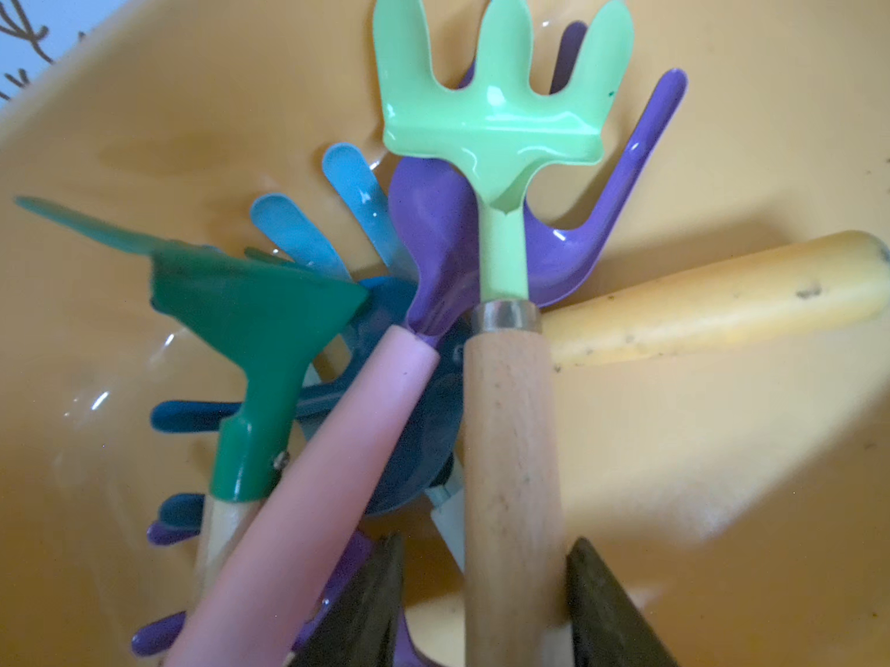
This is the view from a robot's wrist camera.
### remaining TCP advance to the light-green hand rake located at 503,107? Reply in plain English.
Along the tool axis, the light-green hand rake located at 503,107 sits beyond the tool tip by 70 millimeters.

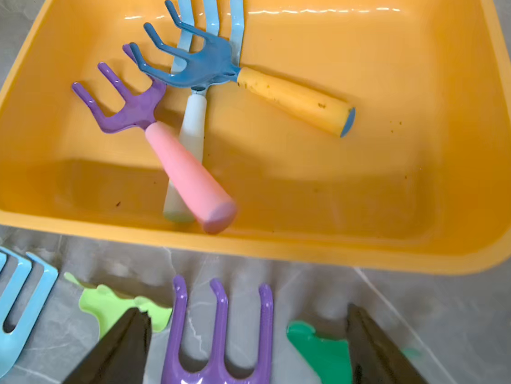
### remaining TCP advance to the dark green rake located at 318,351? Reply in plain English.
Along the tool axis, the dark green rake located at 318,351 sits beyond the tool tip by 63 millimeters.

